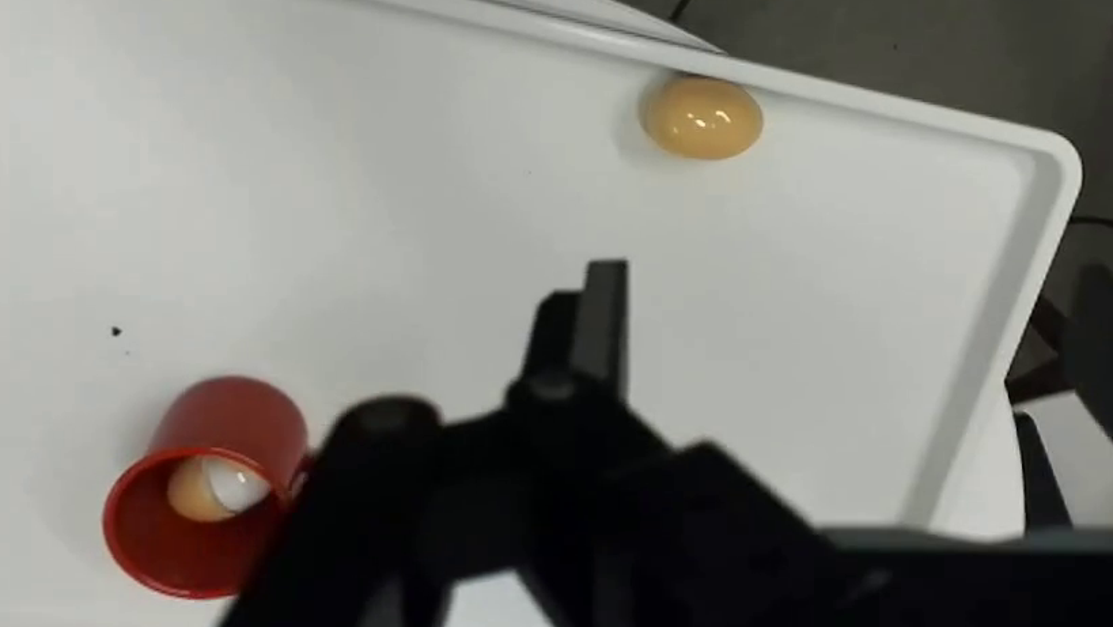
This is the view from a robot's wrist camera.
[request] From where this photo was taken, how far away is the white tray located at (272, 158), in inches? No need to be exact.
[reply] approx. 22 inches
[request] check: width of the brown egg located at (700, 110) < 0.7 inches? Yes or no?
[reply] no
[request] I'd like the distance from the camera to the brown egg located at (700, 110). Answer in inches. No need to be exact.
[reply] approx. 21 inches
